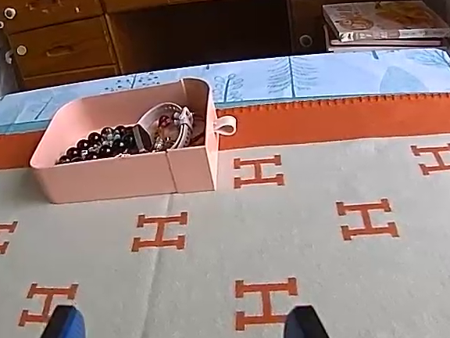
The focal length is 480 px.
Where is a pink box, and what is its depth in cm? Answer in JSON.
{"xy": [188, 170], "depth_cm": 42.3}
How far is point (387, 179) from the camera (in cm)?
39.9
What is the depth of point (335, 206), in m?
0.388
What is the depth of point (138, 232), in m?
0.413
